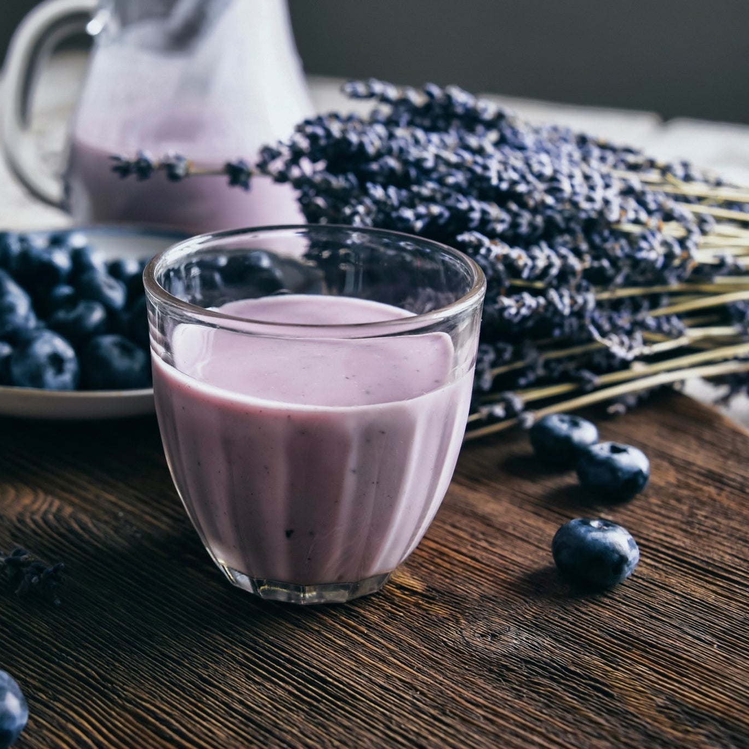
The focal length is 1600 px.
1. How far would I have to move to get from the blueberry at pixel (594,553) to the glass of pink smoothie at pixel (314,396) in a straight line? I need it in cm.
8.1
2. What's the actual width across the glass of pink smoothie at pixel (314,396)? I need it in cm.
8.3
3. how long is the glass rim at pixel (381,325) actually, not in the image
I need it in cm.
7.2
4. the blueberry at pixel (594,553), width
I need it in cm.
2.1
